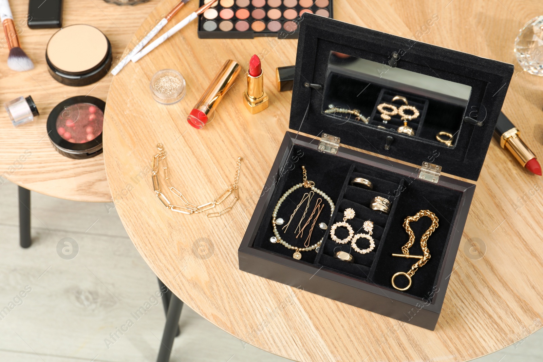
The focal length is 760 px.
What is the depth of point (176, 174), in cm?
80.6
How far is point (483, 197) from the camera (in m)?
0.795
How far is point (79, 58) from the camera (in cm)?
90.8
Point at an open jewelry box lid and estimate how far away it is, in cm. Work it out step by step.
Pixel: (399, 79)
Edges: (297, 65), (495, 122)
Size in the image = √((495 − 297)² + (122 − 65)²) = 206 px
Actual size ≈ 20.5 cm
Distance = focal length × actual size ÷ size in the image = 760 × 20.5 ÷ 206 = 75.6 cm
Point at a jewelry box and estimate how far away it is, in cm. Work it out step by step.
Pixel: (342, 159)
Edges: (336, 298), (414, 41)
Size in the image = √((414 − 336)² + (298 − 41)²) = 269 px
Actual size ≈ 26.9 cm
Distance = focal length × actual size ÷ size in the image = 760 × 26.9 ÷ 269 = 76.0 cm
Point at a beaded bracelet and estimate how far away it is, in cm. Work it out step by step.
Pixel: (276, 210)
Edges: (293, 257), (304, 167)
Size in the image = √((304 − 293)² + (257 − 167)²) = 91 px
Actual size ≈ 9.3 cm
Distance = focal length × actual size ÷ size in the image = 760 × 9.3 ÷ 91 = 77.7 cm
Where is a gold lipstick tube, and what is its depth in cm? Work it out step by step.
Pixel: (214, 94)
Edges: (192, 126), (236, 62)
Size in the image = √((236 − 192)² + (126 − 62)²) = 78 px
Actual size ≈ 8.5 cm
Distance = focal length × actual size ÷ size in the image = 760 × 8.5 ÷ 78 = 82.8 cm
